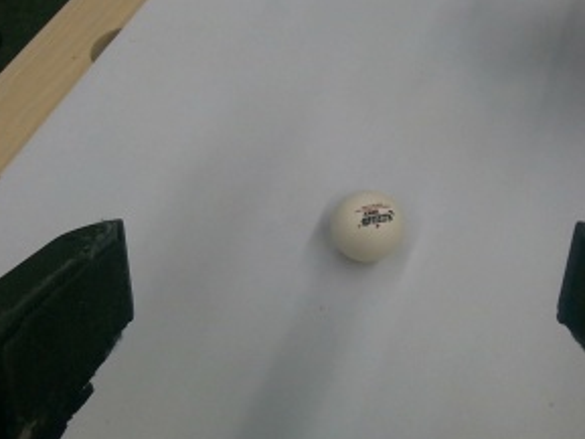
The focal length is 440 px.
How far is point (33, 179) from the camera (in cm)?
30.6
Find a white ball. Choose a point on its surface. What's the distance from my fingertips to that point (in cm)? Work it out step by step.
Where the fingertips would meet: at (343, 235), depth ≈ 11.4 cm
White ball: at (367, 221), depth ≈ 23.2 cm
Ahead = object depth − fingertip depth = 23.2 − 11.4 = 11.8 cm
Right of the fingertips ≈ 2.3 cm
Down from the fingertips ≈ 0.0 cm
Total distance = √(ahead² + right² + down²) = √(11.8² + 2.3² + 0.0²) = 12.0 cm
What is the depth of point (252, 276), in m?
0.265
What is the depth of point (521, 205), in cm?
27.2
